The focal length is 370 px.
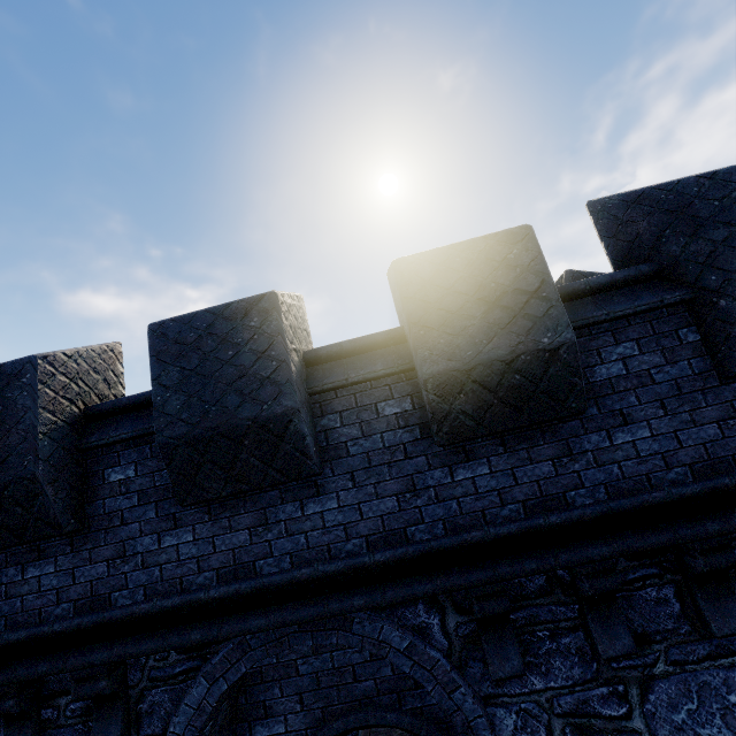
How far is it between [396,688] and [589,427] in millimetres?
3890

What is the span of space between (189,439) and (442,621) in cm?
303

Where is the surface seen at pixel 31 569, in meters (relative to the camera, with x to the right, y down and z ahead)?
(-3.45, 2.07, 3.77)

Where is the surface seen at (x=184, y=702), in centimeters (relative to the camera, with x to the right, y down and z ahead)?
(-185, 337, 371)

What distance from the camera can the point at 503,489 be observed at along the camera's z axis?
342 cm

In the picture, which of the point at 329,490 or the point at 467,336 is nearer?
the point at 467,336

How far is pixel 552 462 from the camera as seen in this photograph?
342 centimetres

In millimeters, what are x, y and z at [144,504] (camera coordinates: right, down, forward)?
(-2298, 1400, 3781)

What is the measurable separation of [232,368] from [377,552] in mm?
2165

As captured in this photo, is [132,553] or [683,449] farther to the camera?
[132,553]

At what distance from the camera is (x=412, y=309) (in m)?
3.37

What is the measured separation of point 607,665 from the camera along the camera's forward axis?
343 cm

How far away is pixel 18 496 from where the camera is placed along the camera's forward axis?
3.48 metres

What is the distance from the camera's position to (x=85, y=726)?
12.6ft

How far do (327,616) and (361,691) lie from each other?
1.98 meters

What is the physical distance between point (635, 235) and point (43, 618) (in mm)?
7193

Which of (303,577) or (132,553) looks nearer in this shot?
(303,577)

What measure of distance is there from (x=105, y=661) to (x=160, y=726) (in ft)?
3.06

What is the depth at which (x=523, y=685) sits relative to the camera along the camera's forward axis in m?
3.47

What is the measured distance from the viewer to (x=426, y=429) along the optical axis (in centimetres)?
362

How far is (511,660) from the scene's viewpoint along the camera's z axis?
3387 mm
